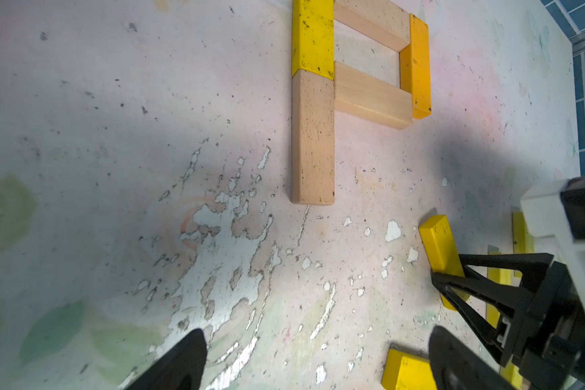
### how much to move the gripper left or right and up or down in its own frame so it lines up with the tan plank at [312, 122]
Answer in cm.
To center the tan plank at [312, 122] on the tool axis, the gripper moves 0.4 cm to the left and 6.1 cm up.

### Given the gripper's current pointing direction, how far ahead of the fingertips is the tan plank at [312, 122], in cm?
Roughly 10.6 cm ahead of the tips.

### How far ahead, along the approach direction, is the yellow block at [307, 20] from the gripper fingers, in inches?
5.6 in forward.

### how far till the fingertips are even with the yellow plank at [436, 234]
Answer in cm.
The yellow plank at [436, 234]: 12.2 cm.

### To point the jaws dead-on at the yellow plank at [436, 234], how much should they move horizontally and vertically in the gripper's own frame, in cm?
The sideways and vertical offset from the gripper's axis to the yellow plank at [436, 234] is 11.6 cm to the right and 3.9 cm down.

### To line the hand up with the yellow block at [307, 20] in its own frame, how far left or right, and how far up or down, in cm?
Go 0.7 cm to the left and 12.4 cm up.

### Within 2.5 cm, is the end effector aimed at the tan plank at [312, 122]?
No

